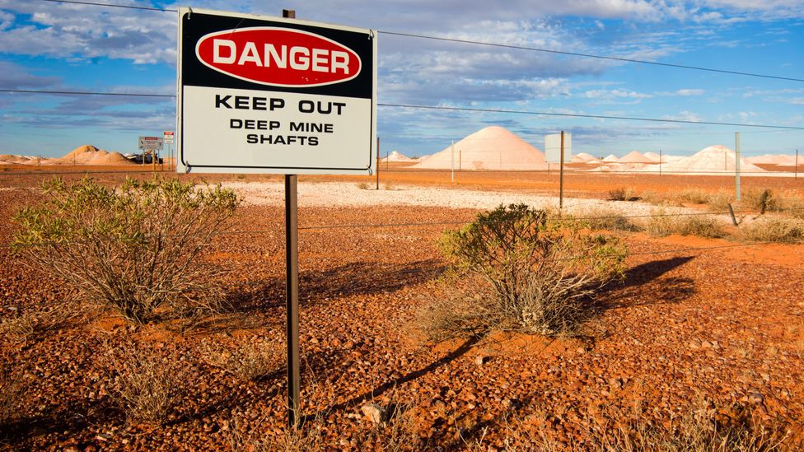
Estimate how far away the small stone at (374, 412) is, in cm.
424.2
